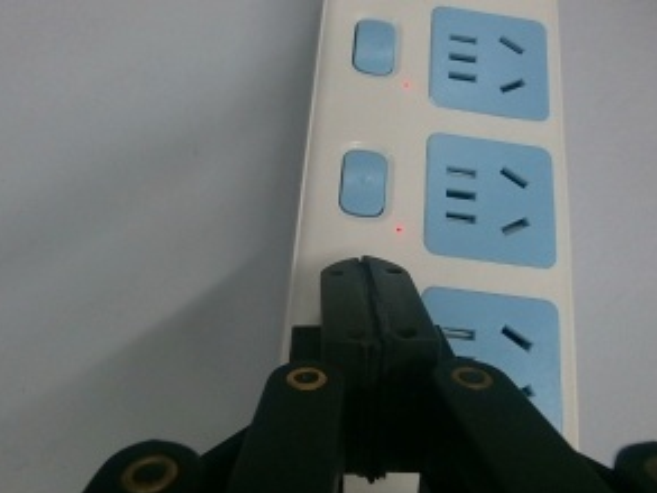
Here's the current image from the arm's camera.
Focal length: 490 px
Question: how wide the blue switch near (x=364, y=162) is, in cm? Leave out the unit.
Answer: 1.1

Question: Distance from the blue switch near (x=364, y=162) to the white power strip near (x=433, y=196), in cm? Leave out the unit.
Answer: 2.0

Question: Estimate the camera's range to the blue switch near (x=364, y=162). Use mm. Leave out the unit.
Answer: 124

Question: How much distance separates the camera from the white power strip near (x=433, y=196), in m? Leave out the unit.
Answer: 0.123

